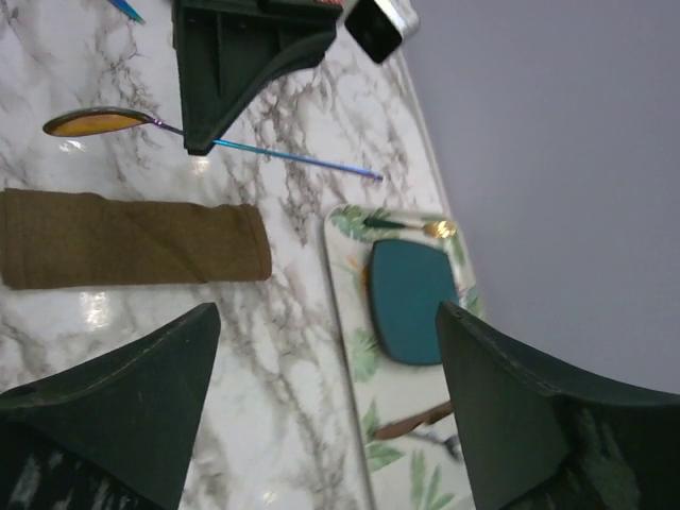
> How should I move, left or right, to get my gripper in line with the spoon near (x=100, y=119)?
left
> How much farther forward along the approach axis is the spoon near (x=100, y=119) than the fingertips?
0.136 meters
